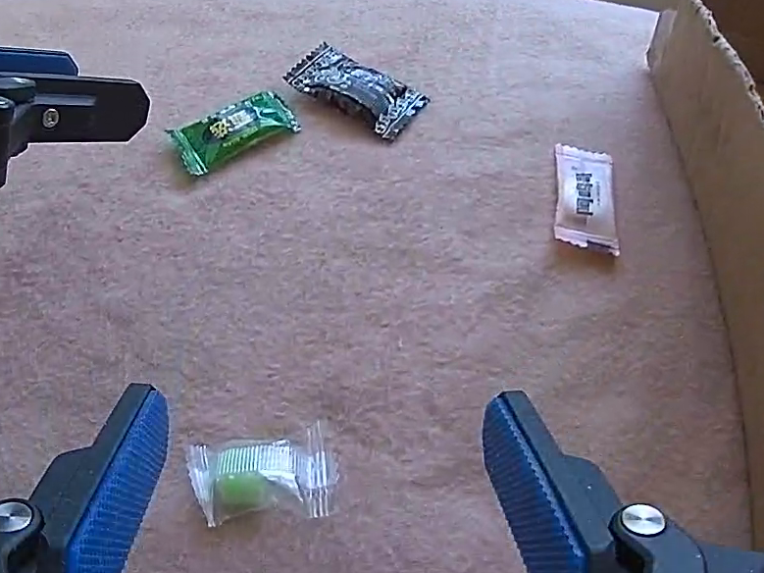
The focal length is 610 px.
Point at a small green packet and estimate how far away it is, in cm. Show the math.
Location: (237, 127)
Edge pixels: (180, 155), (288, 107)
Apparent size = √((288 − 180)² + (155 − 107)²) = 118 px
Real size ≈ 4.5 cm
Distance = focal length × real size / apparent size = 610 × 4.5 / 118 = 23.3 cm
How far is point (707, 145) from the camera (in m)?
0.168
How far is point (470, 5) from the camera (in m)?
0.266
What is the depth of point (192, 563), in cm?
13.4
